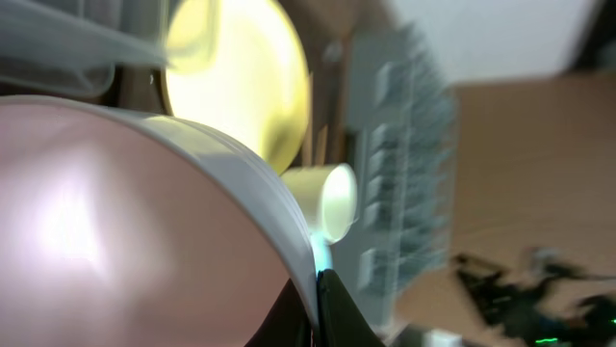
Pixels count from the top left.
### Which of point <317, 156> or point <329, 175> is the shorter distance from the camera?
Point <329, 175>.

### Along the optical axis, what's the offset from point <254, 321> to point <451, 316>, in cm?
Approx. 86.0 cm.

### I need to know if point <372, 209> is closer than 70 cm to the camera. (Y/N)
Y.

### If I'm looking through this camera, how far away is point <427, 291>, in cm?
Approx. 102.3 cm.

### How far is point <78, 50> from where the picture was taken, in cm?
Approx. 18.5 cm.

